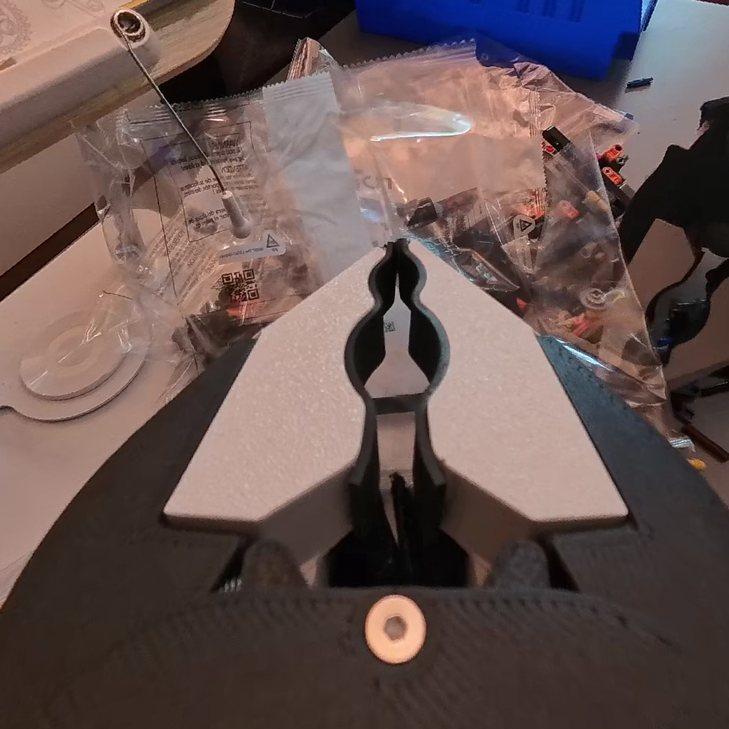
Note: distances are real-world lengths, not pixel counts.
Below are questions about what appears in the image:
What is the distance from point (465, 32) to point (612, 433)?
478mm

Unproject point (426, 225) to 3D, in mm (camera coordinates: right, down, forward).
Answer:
(43, -94, 302)

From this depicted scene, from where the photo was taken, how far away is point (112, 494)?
73 mm

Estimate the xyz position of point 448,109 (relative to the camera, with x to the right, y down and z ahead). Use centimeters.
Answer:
(6.9, -20.6, 35.1)

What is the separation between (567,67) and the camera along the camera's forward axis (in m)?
0.407

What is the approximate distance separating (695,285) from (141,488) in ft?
1.142

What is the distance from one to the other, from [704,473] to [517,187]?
0.639 ft

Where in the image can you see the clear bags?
[384, 169]

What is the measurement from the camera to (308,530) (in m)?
0.073

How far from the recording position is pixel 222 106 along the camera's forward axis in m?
0.352

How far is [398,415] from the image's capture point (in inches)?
10.75

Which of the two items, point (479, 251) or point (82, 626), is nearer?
point (82, 626)

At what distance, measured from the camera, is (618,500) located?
0.219 feet

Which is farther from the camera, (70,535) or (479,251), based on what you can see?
(479,251)

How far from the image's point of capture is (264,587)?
6.1cm

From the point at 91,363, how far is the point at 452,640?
305 mm

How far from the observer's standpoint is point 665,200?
0.672 feet
